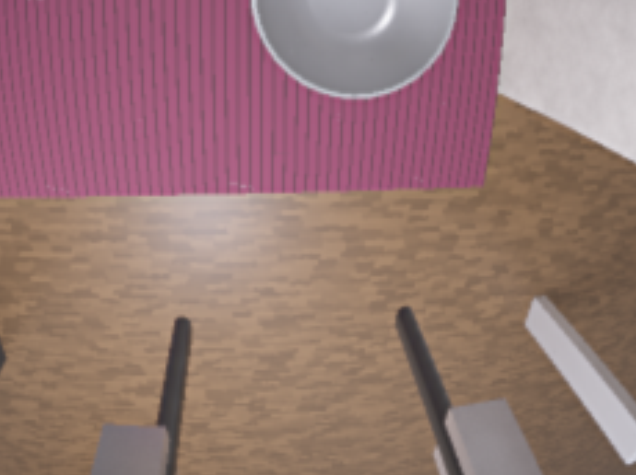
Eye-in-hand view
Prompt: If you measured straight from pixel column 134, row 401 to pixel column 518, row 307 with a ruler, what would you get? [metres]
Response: About 1.497 metres, straight-line.

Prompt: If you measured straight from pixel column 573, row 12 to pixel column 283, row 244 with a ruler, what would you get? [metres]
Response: About 1.025 metres, straight-line.

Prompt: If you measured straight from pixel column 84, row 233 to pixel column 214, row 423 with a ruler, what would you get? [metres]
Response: About 0.934 metres, straight-line.

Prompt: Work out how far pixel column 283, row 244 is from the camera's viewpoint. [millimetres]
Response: That's 1463 millimetres.

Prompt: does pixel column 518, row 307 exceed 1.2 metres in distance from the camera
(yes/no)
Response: yes

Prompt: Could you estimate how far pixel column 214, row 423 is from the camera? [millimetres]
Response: The depth is 1819 millimetres.

